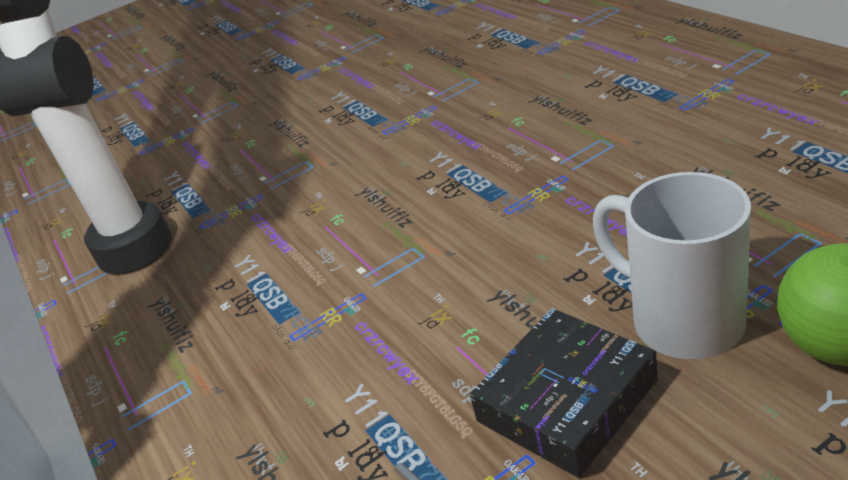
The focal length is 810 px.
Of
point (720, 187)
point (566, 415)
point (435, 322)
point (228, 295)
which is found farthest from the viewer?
point (228, 295)

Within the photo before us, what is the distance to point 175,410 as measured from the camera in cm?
57.2

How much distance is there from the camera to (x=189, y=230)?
75.7 cm

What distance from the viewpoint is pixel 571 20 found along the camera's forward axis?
94.0 centimetres

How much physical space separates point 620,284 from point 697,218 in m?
0.080

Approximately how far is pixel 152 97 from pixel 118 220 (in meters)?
0.371

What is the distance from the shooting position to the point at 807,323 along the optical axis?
17.97 inches

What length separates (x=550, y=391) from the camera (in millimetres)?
477

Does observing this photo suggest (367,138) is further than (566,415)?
Yes

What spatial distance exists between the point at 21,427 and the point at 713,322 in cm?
148.1

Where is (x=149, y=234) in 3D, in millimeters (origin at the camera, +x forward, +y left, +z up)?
(713, 242, 5)

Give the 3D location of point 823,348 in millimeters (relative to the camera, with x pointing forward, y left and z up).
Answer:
(456, -226, -61)

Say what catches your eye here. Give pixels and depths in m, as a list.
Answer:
- mug (685, 275): 0.468 m

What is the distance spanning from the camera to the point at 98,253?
0.707 m

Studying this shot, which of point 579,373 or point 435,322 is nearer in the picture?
point 579,373

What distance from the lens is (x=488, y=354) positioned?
1.803ft

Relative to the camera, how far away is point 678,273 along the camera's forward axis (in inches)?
18.44

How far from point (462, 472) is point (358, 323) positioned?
162 mm
